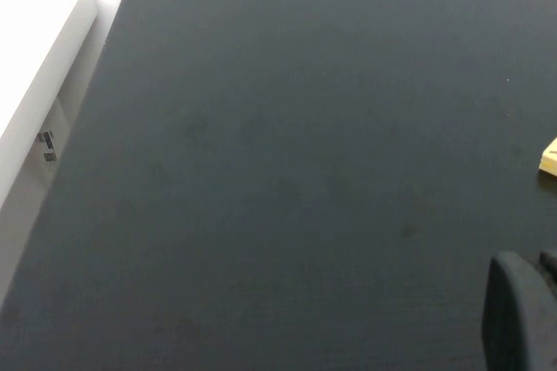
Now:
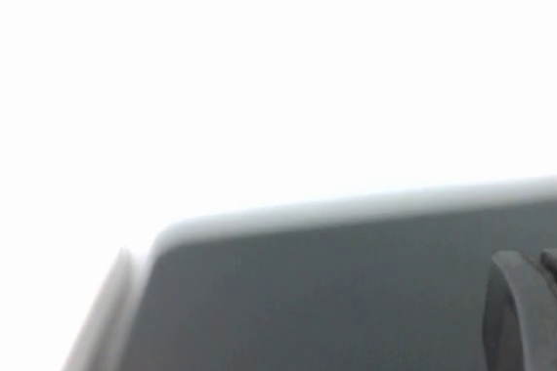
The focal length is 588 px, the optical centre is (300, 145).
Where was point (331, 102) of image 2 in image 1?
out of view
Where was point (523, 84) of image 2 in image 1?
out of view
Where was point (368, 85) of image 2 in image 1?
out of view
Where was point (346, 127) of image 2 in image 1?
out of view
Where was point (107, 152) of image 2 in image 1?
out of view
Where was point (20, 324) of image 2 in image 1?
out of view
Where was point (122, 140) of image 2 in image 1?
out of view
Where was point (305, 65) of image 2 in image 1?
out of view
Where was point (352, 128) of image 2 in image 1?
out of view
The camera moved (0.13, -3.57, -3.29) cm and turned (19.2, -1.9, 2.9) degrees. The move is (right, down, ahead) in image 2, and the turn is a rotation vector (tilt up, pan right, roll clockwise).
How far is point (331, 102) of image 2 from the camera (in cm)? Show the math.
Match in image 1: out of view, so can't triangulate
Estimated depth ≈ 60.9 cm
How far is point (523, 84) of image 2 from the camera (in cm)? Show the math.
Match in image 1: out of view, so can't triangulate
Estimated depth ≈ 61.3 cm
